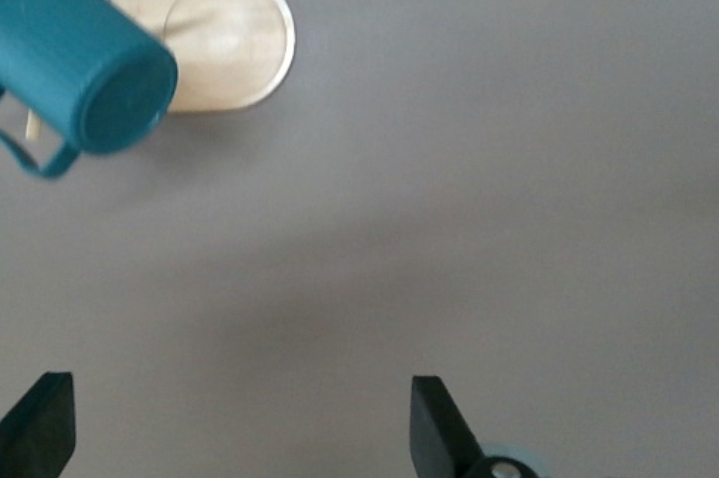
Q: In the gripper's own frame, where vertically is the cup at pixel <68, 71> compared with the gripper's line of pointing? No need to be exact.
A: Up: 10 centimetres.
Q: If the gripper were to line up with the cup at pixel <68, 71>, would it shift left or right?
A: Left.
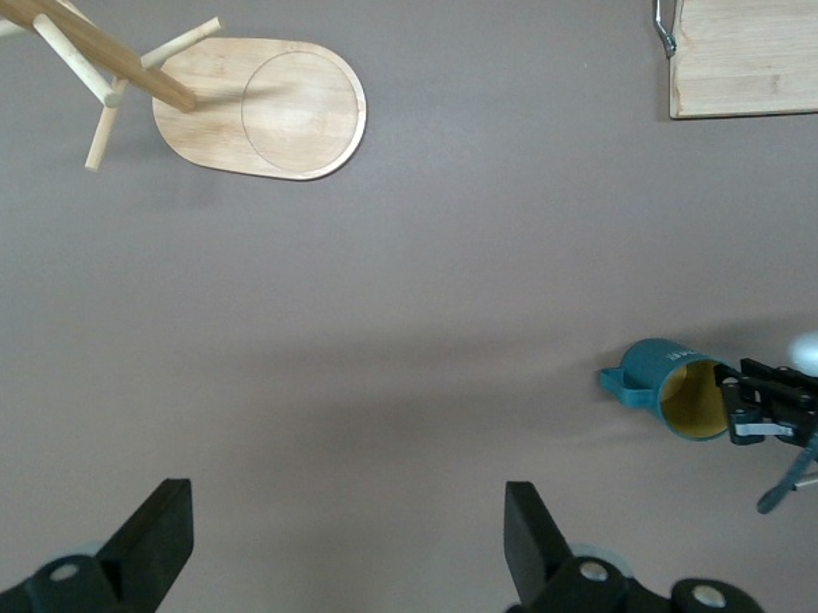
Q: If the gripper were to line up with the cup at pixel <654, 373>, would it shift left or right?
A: Right.
